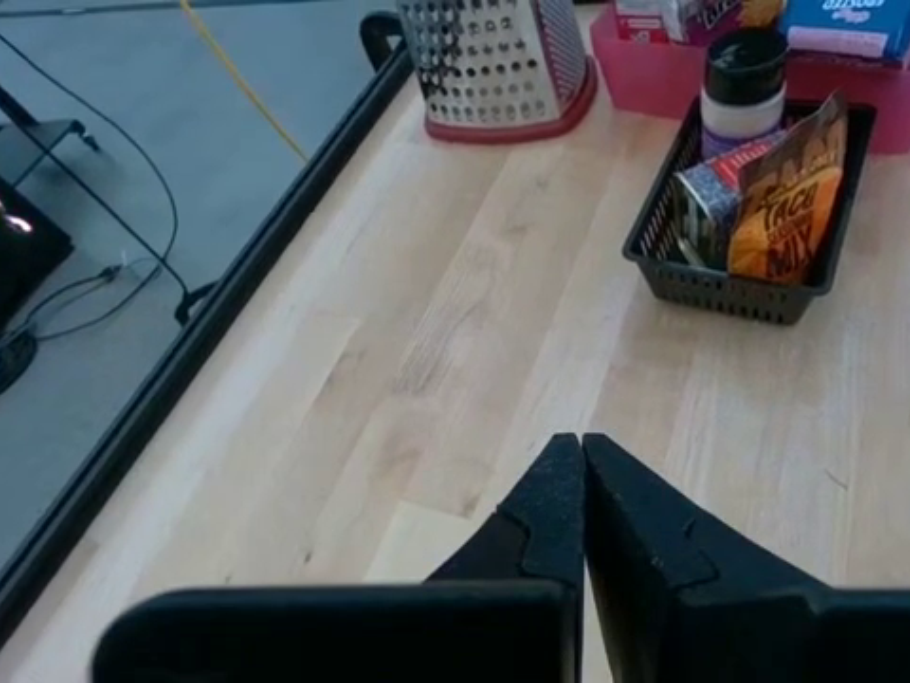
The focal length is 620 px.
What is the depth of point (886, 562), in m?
0.279
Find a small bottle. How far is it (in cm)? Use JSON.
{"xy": [747, 55], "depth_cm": 33.7}
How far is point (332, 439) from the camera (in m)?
0.394
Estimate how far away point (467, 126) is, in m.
0.529
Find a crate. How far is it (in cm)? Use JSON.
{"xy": [700, 287], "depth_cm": 35.2}
